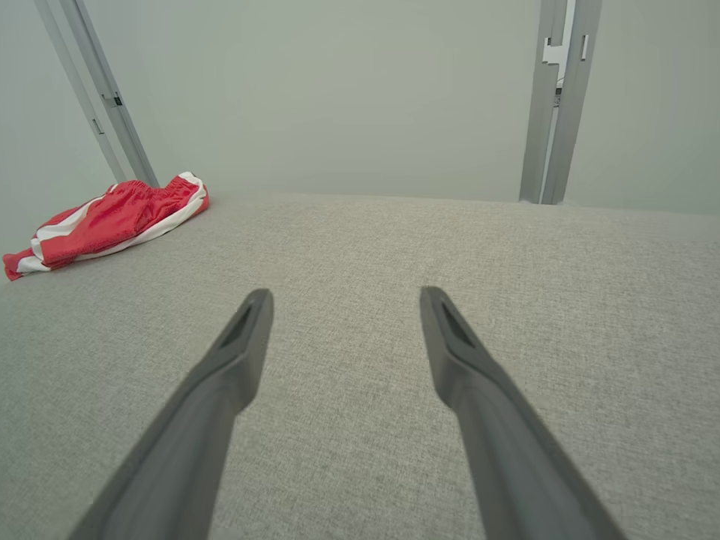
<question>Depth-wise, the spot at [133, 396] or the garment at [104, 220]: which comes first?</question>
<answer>spot at [133, 396]</answer>
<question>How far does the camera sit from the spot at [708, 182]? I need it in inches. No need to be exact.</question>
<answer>23</answer>
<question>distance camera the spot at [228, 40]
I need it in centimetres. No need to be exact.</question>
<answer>74</answer>
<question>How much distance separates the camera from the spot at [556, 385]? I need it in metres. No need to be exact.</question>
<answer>0.21</answer>
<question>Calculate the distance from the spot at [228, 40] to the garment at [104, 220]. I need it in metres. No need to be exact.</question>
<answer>0.53</answer>
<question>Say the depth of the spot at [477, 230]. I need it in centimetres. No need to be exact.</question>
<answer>37</answer>
